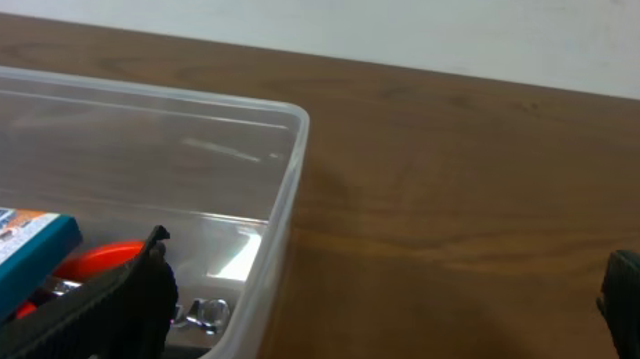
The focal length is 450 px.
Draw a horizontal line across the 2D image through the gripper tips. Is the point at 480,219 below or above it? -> above
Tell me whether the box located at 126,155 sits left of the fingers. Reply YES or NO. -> YES
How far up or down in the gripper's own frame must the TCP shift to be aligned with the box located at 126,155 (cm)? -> down by 8 cm
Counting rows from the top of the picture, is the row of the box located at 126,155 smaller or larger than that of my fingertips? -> smaller
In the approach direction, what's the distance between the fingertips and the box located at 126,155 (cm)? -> about 20 cm
